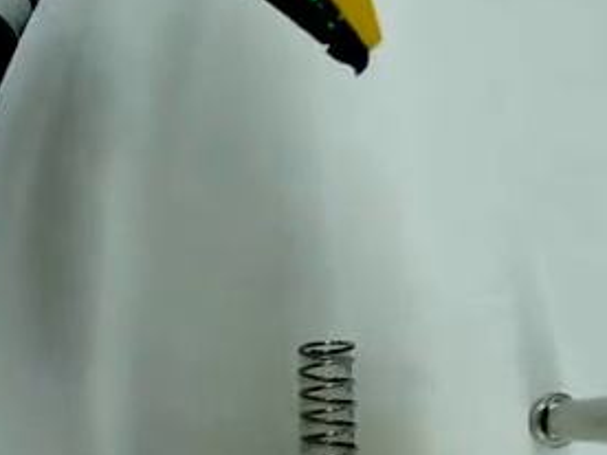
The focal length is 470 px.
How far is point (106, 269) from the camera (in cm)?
14.4
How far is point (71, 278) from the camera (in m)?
0.144
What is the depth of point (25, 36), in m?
0.187
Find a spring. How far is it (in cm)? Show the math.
Position in the image: (328, 363)
Edge pixels: (302, 436), (355, 434)
Size in pixels = √((355 - 302)² + (436 - 434)²) = 53 px
Real size ≈ 1.5 cm
Distance = focal length × real size / size in pixels = 470 × 1.5 / 53 = 13.3 cm
